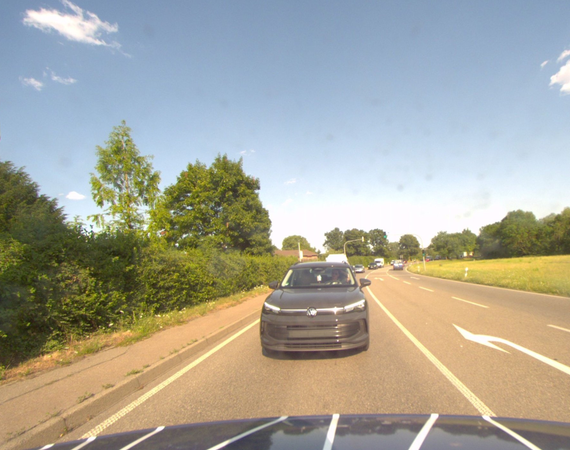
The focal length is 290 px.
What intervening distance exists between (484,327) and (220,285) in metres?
10.1

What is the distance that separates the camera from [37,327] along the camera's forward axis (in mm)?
5955

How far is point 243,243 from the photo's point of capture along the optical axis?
24.9m

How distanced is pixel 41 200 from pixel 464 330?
18.0m

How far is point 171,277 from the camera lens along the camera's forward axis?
31.0 ft

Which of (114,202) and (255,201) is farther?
(255,201)

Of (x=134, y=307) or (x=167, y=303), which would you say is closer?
(x=134, y=307)

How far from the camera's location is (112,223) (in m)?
15.9

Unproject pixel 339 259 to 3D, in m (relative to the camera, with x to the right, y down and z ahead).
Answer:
(4.02, 2.47, 20.50)

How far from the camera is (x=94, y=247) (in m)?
9.07

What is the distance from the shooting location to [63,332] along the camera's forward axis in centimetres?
610

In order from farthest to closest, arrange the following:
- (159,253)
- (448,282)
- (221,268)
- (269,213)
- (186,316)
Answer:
(269,213) → (448,282) → (221,268) → (159,253) → (186,316)

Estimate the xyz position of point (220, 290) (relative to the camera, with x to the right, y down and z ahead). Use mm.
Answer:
(-2674, 2908, 13076)

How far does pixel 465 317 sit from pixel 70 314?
9438 millimetres

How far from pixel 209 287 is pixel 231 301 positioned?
106 centimetres

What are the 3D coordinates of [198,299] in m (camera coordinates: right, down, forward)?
(-3.06, 2.79, 11.19)

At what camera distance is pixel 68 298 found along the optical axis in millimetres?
6438

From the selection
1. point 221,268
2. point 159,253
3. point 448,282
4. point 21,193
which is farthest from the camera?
point 448,282

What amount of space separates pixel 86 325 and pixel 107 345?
589 millimetres

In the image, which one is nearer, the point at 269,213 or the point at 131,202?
the point at 131,202

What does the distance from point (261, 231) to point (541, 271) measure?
71.1ft

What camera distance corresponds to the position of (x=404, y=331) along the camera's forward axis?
6.43 m

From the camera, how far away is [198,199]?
75.7ft
